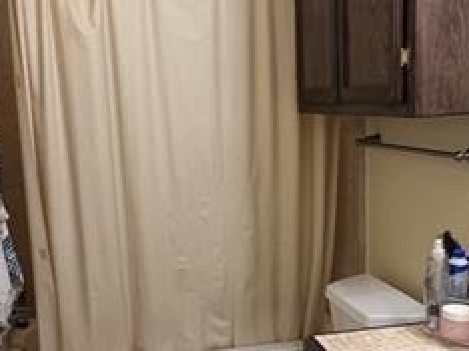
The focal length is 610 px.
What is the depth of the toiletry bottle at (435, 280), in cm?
152.3
